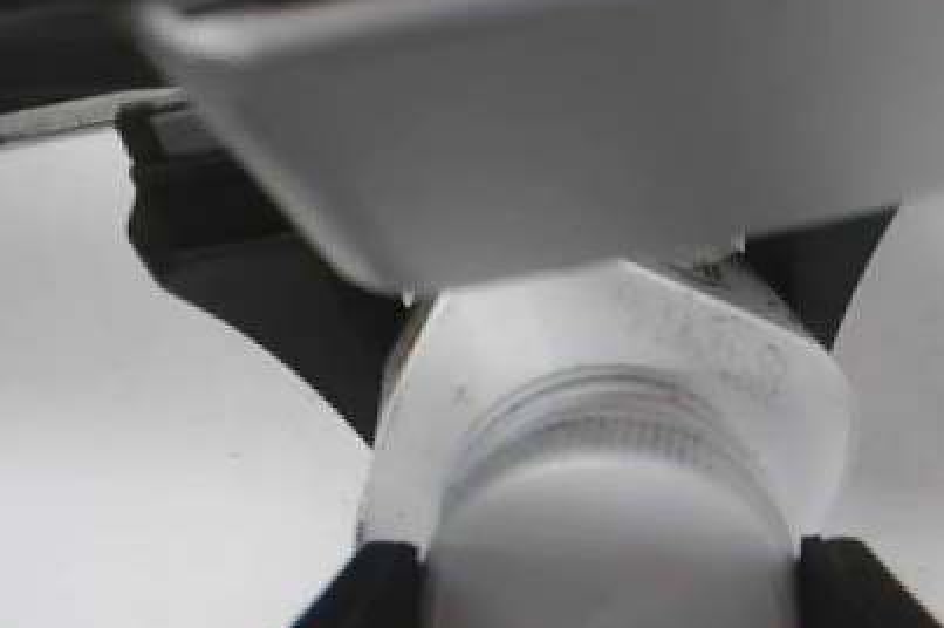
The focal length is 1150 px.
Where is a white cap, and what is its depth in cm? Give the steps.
Position in the image: (610, 596)
Endpoints: (429, 584), (792, 584)
Size in pixels = 792 - 429 = 363 px
Physical size: about 3.7 cm
Depth = focal length * physical size / size in pixels = 1150 * 3.7 / 363 = 11.7 cm
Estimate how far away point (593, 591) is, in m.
0.116
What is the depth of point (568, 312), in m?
0.137
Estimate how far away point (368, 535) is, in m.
0.144
